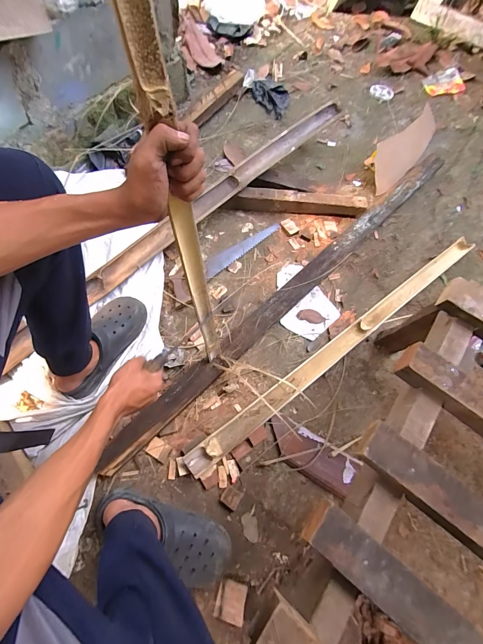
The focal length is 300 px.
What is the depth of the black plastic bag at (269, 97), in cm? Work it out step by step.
Endpoints: (252, 81), (286, 108)
Physical size ≈ 17.5 cm
Size in the image = √((286 - 252)² + (108 - 81)²) = 43 px
Depth = focal length · physical size / size in the image = 300 · 17.5 / 43 = 122.1 cm
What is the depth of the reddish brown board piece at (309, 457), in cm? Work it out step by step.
Endpoints: (269, 423), (353, 478)
Physical size ≈ 22.9 cm
Size in the image = √((353 - 269)² + (478 - 423)²) = 100 px
Depth = focal length · physical size / size in the image = 300 · 22.9 / 100 = 68.7 cm
